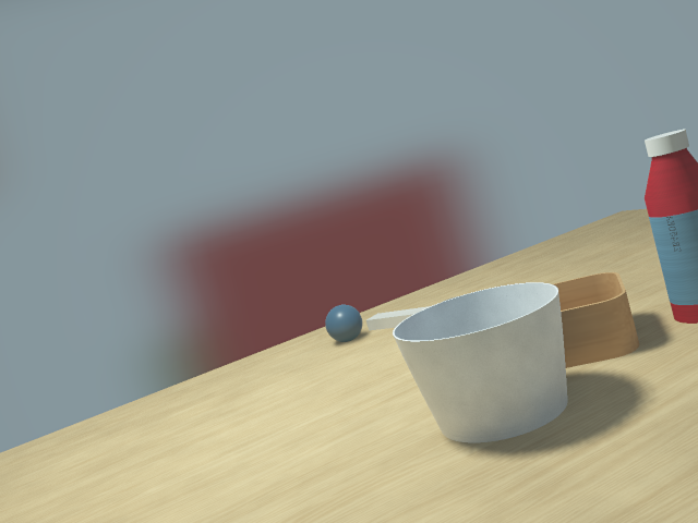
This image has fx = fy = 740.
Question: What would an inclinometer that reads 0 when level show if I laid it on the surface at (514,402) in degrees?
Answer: 80

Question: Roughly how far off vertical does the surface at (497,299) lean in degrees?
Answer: 8

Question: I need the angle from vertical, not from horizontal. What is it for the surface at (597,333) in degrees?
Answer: 0

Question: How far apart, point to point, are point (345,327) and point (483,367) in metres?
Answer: 0.39

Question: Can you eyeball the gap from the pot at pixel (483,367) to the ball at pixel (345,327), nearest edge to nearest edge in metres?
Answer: 0.29

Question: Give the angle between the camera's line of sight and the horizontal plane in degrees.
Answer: 7

